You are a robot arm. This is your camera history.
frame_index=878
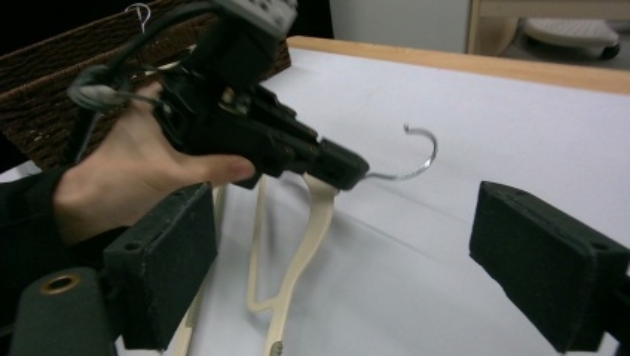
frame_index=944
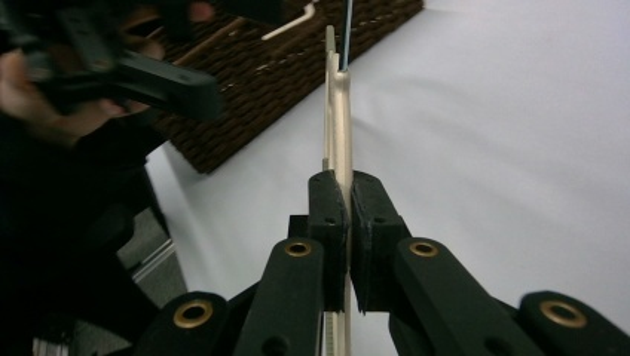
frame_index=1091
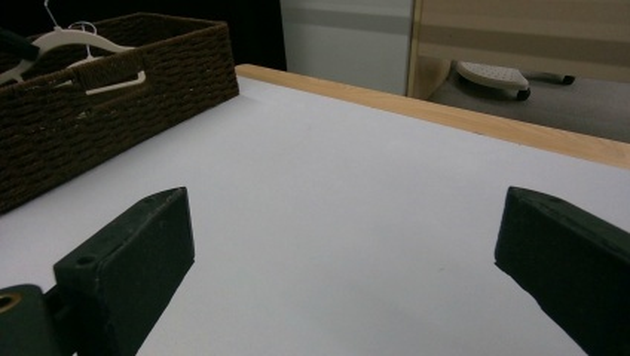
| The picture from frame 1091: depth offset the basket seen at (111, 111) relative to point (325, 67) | -1.303 meters. |
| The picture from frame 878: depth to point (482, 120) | 0.334 meters. |
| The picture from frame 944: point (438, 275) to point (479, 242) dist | 0.167 meters. |
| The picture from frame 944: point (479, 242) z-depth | 0.207 meters. |
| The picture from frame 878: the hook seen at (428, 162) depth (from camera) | 0.304 meters. |
